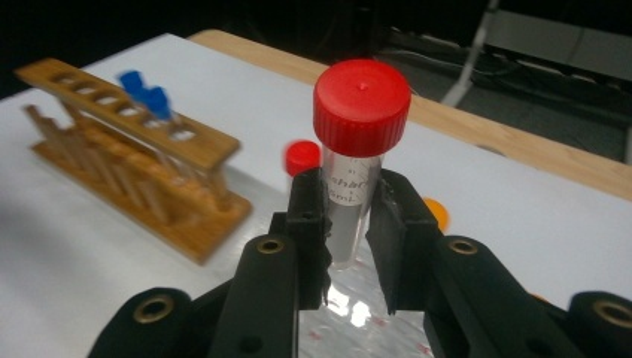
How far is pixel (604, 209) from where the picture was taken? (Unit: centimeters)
31.5 cm.
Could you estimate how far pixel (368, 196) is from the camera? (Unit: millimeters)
85 mm.
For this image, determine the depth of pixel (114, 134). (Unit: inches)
13.8 in.
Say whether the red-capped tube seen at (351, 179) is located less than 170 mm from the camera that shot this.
Yes.
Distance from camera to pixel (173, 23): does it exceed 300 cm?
No.
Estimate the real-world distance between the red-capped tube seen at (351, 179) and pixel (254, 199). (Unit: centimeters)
24.7 cm.
